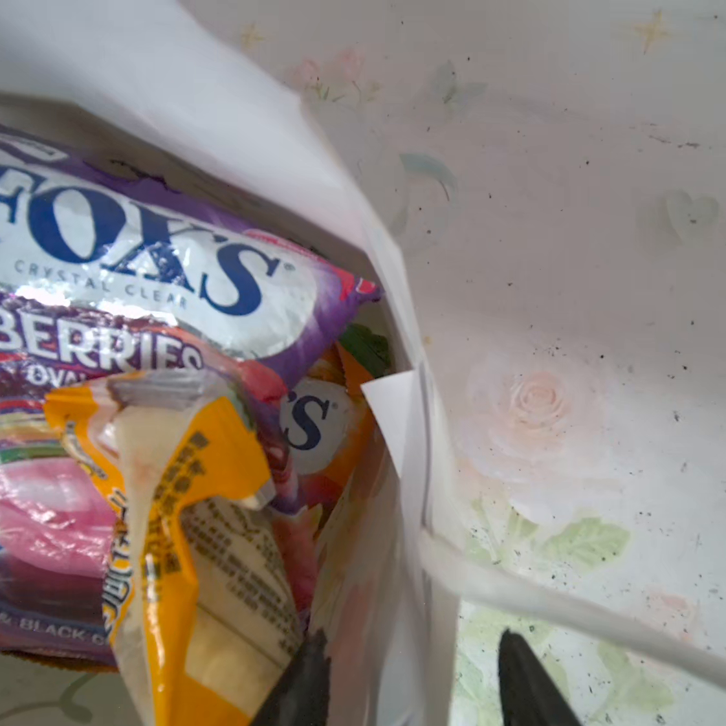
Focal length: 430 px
In the tool frame, the purple snack packet at column 72, row 282 is offset from the fingertips by 7.7 cm to the left, 6.7 cm up and 4.1 cm forward.
Relative to my fingers, the small orange packet at column 193, row 538 is on my left.
In the tool frame, the up-or-down offset from the tool line to the small orange packet at column 193, row 538 is 2.4 cm up.
Along the tool axis, the small orange packet at column 193, row 538 sits beyond the tool tip by 1.0 cm.
